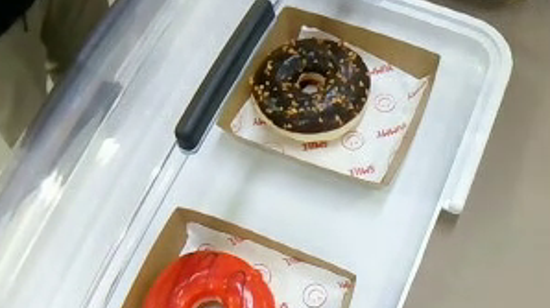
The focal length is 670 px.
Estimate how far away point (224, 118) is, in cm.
52.0
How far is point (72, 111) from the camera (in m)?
0.500
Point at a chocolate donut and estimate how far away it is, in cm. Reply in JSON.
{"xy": [309, 87], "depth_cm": 51.8}
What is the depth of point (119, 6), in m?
0.552
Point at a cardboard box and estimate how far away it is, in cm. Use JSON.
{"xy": [170, 242], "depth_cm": 46.4}
